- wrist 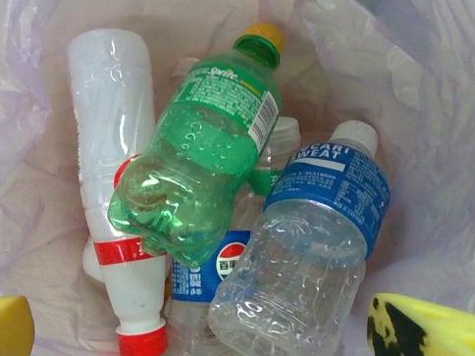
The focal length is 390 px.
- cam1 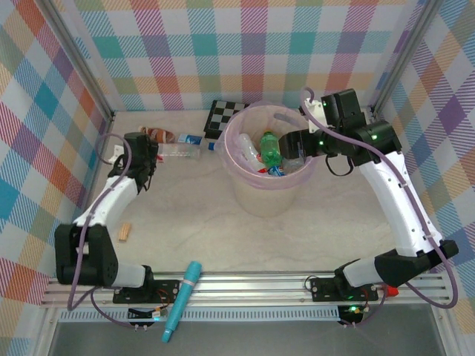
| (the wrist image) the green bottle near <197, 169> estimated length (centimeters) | 16.2 |
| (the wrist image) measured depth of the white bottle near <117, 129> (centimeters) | 23.4 |
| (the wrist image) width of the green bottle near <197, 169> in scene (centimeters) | 5.7 |
